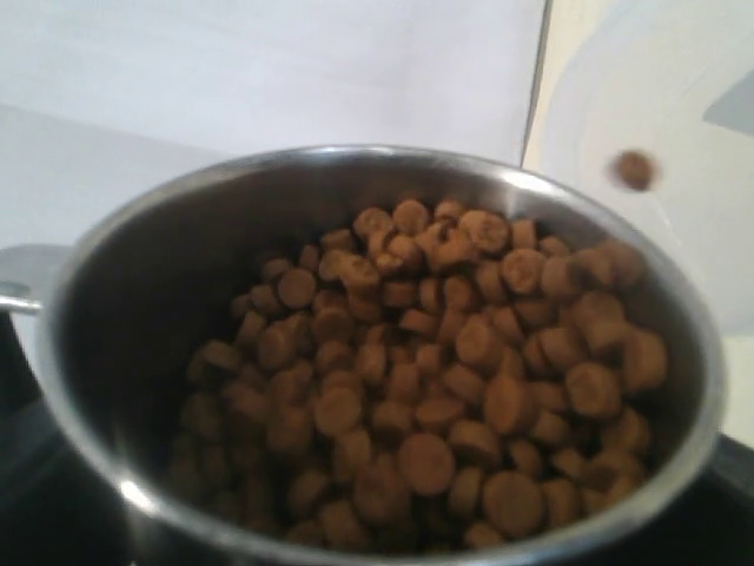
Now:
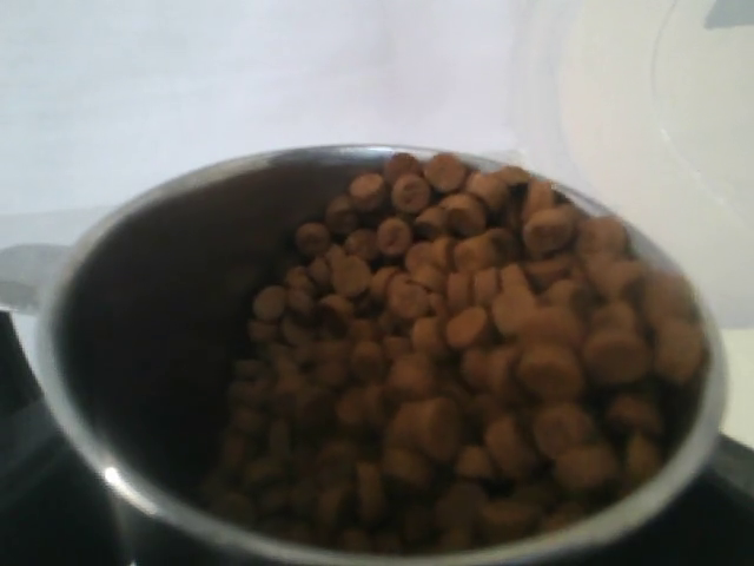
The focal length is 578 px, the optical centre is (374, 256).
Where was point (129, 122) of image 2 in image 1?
[140, 55]
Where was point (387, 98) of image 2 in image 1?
[384, 120]
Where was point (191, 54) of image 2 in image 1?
[221, 15]
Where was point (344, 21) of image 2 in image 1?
[367, 39]
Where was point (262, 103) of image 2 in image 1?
[271, 83]
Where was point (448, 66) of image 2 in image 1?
[444, 111]
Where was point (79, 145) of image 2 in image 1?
[84, 60]
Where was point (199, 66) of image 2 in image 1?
[225, 29]
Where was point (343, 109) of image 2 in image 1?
[343, 115]
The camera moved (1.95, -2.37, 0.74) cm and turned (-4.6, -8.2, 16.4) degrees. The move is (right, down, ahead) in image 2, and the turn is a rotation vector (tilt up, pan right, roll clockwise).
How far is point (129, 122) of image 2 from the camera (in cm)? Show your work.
Same point in image 1: (140, 55)
Lens distortion: small
With the camera's turn undone = (140, 55) rotated by (4.6, 8.2, -16.4) degrees = (174, 76)
Disparity in y = 76 - 122 = -46 px
Pixels from centre = 76 - 256 = -180 px
Depth = (focal length * move down - pixels from centre * move ahead) / disparity = (578 * (-2.37) - (-180) * 0.74) / (-46) = (-1369.86 - (-133.2)) / (-46) = -1236.66 / (-46) = 26.9 cm
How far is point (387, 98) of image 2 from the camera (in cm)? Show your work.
Same point in image 1: (384, 120)
Lens distortion: small
With the camera's turn undone = (384, 120) rotated by (4.6, 8.2, -16.4) degrees = (421, 60)
Disparity in y = 60 - 98 = -38 px
Pixels from centre = 60 - 256 = -196 px
Depth = (focal length * move down - pixels from centre * move ahead) / disparity = (578 * (-2.37) - (-196) * 0.74) / (-38) = (-1369.86 - (-145.04)) / (-38) = -1224.82 / (-38) = 32.2 cm
